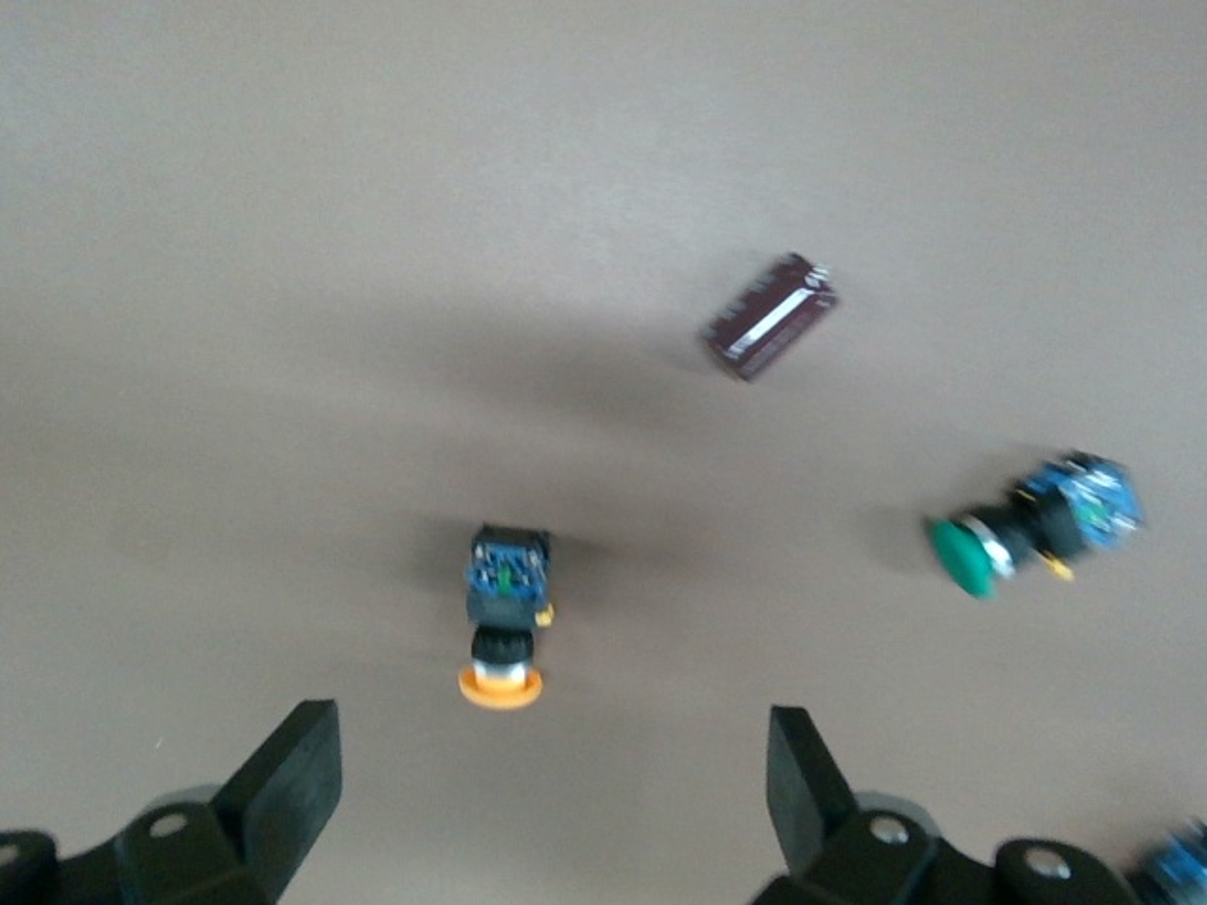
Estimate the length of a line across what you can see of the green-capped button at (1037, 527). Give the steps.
Real span: about 4.7 cm
Edges: (1015, 481), (1061, 578)
Apparent span = sqrt((1061 - 1015)^2 + (578 - 481)^2) = 107 px
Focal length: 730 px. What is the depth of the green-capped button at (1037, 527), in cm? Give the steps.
Depth = focal length * real span / apparent span = 730 * 4.7 / 107 = 32.1 cm
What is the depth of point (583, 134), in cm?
30.7
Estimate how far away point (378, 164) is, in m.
0.313
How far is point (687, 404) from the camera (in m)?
0.333
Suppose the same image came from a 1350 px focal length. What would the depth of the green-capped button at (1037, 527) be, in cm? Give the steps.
Depth = focal length * real span / apparent span = 1350 * 4.7 / 107 = 59.3 cm
